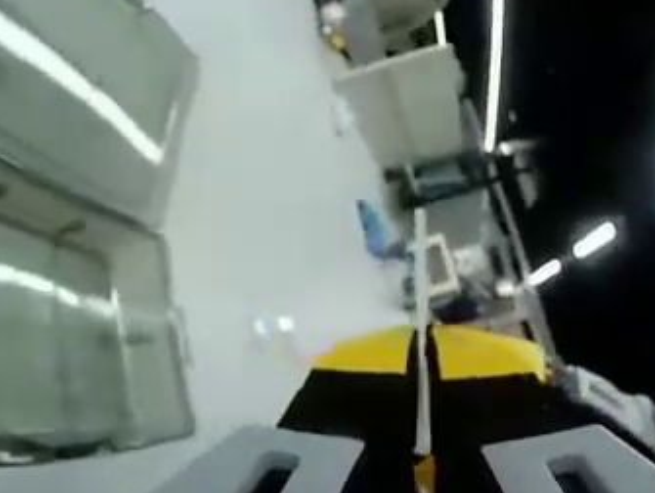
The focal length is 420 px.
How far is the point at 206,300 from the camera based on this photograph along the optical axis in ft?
1.124

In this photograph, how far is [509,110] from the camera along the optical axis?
15.729ft

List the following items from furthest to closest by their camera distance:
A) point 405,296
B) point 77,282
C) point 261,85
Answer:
point 405,296, point 261,85, point 77,282

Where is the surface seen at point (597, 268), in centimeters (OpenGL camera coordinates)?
(317.5, -41.5, -426.5)

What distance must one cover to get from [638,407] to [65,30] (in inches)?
13.11

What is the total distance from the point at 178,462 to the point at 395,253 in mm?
1093

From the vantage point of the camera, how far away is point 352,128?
134.0 cm

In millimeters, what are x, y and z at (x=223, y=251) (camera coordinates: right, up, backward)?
(-99, -7, -392)

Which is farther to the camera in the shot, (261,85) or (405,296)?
(405,296)

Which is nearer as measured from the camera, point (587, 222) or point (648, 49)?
point (648, 49)

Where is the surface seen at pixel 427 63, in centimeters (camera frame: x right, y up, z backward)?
(27.7, 51.9, -108.1)

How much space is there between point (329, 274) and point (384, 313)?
40.3cm

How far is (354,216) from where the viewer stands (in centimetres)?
102.6

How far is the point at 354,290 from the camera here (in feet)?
2.716

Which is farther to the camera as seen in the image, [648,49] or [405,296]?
[648,49]

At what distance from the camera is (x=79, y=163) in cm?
18.6

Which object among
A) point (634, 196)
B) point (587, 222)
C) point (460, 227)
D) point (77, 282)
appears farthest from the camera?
point (460, 227)

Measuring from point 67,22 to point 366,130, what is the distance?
1.303 m

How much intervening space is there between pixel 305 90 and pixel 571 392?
83.8cm

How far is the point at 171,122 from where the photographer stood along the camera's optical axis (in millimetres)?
251

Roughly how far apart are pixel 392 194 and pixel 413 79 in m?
0.814

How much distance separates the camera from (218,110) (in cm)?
43.9

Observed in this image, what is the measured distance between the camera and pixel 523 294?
539.2cm
